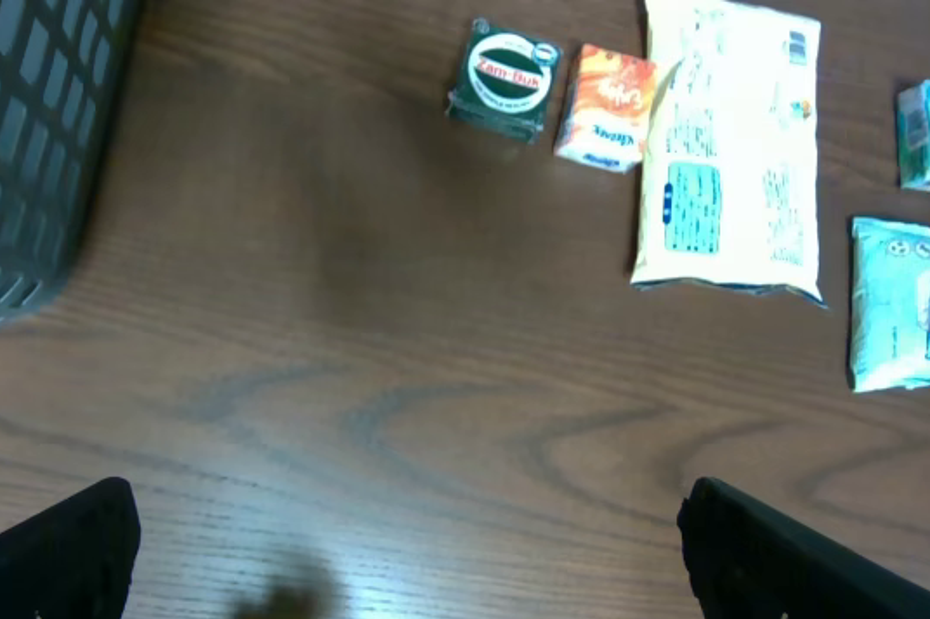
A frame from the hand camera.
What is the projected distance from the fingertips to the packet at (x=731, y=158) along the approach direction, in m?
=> 0.300 m.
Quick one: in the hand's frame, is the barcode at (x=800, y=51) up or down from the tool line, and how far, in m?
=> Up: 0.066 m.
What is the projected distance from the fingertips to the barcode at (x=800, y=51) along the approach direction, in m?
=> 0.347 m.
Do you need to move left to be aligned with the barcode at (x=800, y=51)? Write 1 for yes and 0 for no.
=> 0
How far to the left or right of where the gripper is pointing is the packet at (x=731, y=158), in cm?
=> Right: 21.1 cm.
